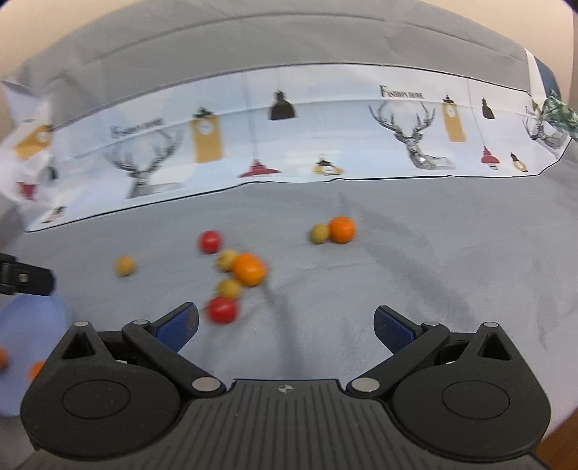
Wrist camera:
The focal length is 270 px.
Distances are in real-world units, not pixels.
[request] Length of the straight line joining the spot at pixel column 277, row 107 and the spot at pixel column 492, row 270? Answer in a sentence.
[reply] The spot at pixel column 277, row 107 and the spot at pixel column 492, row 270 sit about 19.5 inches from each other.
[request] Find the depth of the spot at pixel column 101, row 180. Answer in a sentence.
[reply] The camera depth at the spot at pixel column 101, row 180 is 20.1 inches.
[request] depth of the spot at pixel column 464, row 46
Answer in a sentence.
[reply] Relative to the camera, the spot at pixel column 464, row 46 sits at a depth of 19.2 inches.
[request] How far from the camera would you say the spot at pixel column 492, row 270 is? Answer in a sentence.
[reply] Seen from the camera, the spot at pixel column 492, row 270 lies at a depth of 11.8 inches.
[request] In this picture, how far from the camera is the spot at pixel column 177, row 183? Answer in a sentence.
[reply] The estimated depth of the spot at pixel column 177, row 183 from the camera is 19.6 inches.
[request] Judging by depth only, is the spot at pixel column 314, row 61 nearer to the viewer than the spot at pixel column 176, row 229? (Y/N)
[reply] N
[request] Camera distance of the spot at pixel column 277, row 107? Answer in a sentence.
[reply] The camera is separated from the spot at pixel column 277, row 107 by 20.4 inches.
